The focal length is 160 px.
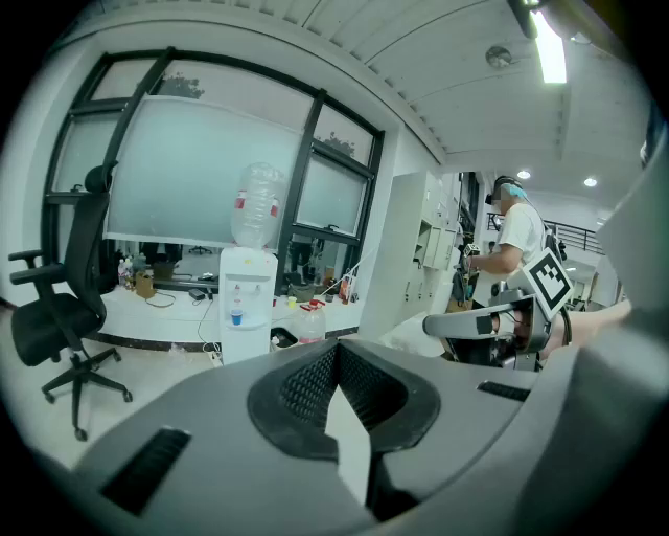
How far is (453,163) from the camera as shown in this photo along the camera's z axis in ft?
6.624

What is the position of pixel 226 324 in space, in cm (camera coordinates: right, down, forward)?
(-61.1, 32.4, 75.5)

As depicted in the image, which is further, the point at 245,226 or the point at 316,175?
the point at 316,175

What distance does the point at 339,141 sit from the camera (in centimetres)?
154.3

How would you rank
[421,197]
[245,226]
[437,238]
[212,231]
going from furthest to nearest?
[437,238] > [421,197] > [212,231] > [245,226]

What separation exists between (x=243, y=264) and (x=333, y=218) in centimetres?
119.6

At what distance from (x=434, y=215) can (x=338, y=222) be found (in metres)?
1.047

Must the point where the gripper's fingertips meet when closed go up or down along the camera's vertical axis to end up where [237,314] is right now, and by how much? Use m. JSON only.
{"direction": "down", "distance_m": 0.212}

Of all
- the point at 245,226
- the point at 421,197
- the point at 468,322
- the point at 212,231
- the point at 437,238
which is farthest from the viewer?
the point at 437,238

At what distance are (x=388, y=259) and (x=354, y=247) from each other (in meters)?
0.511

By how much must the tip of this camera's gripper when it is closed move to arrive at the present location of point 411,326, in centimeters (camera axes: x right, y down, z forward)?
(8.9, 2.3, 7.4)

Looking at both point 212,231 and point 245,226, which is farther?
point 212,231

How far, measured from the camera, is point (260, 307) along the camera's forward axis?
34.20 inches

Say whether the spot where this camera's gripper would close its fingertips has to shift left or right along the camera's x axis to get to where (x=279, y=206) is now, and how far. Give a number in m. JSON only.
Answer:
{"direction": "left", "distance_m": 0.346}

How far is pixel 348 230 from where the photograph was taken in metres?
1.876

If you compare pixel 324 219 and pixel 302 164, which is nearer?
pixel 302 164

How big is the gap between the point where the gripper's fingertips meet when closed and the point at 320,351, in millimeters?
26

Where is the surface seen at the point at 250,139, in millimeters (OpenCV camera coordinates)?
(-742, -1106, 1063)

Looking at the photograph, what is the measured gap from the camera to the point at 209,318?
936 millimetres

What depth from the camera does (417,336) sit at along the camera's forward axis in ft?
0.589

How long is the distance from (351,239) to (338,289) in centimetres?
61.6

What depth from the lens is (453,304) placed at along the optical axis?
2.104 m

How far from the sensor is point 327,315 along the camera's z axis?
1.512 m

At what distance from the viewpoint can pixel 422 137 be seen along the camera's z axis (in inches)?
67.83

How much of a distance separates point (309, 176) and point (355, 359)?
5.531 feet

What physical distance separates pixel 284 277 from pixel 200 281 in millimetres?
825

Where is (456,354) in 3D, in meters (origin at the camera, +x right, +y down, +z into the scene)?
(0.159, 0.116, 0.162)
